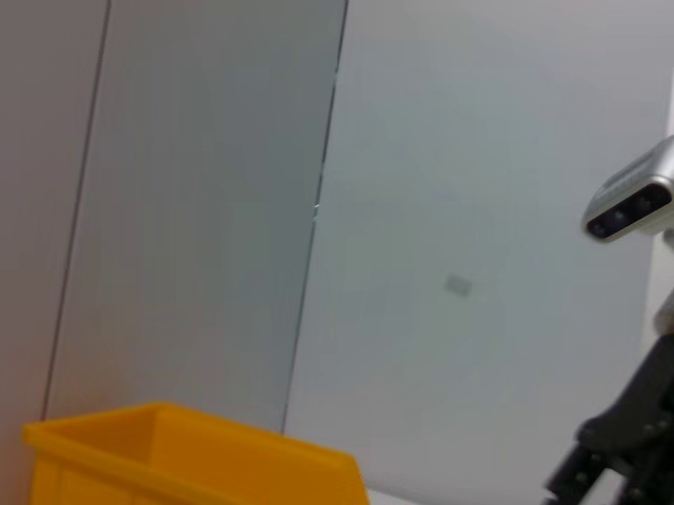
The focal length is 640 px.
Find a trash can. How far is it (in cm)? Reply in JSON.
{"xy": [191, 463], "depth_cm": 51.4}
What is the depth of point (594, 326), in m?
0.715
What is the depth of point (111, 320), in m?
0.510
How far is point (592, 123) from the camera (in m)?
0.733
